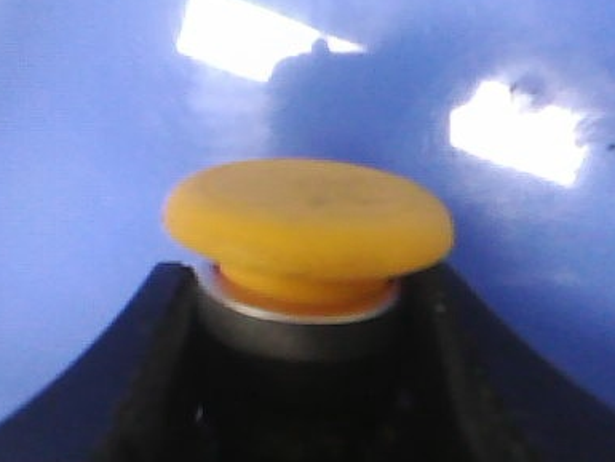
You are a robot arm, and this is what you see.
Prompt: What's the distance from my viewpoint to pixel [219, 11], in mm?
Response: 151

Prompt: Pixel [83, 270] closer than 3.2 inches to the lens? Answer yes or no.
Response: no

